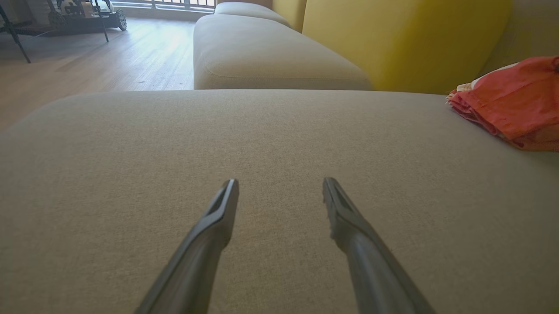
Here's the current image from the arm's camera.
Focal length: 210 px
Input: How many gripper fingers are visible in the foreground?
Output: Two gripper fingers
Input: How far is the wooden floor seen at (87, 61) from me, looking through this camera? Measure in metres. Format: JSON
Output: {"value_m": 1.471}
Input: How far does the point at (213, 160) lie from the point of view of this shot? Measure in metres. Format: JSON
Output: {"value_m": 0.224}
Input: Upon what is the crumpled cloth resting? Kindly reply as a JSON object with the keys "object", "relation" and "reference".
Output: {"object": "crumpled cloth", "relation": "on", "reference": "upholstered seat"}
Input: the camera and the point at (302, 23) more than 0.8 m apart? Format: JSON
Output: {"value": true}
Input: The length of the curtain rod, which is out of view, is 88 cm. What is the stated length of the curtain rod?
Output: 88 cm
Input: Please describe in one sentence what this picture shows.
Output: The picture shows a close view across a beige-grey upholstered seat, with two gripper fingers in the foreground, a yellow backrest and a crumpled red-orange cloth to the right, and a wooden floor in the background.
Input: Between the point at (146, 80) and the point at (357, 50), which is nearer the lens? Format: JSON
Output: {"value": "point at (357, 50)"}
